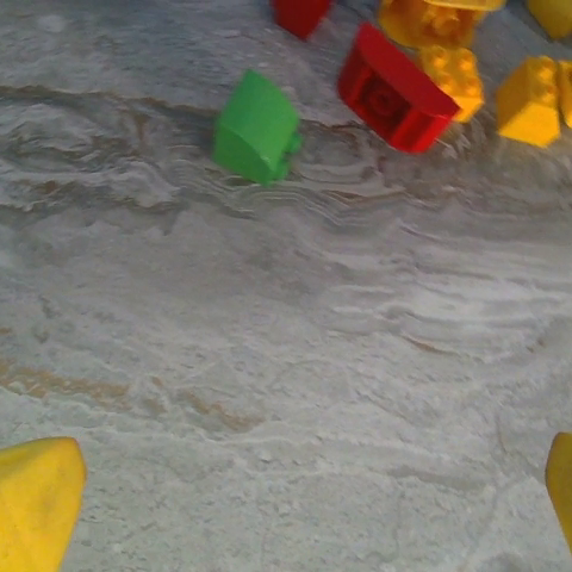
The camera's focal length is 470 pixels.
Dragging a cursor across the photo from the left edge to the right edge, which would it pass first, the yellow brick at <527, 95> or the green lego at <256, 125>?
The green lego.
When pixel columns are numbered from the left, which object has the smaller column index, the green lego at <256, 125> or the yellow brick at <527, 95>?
The green lego.
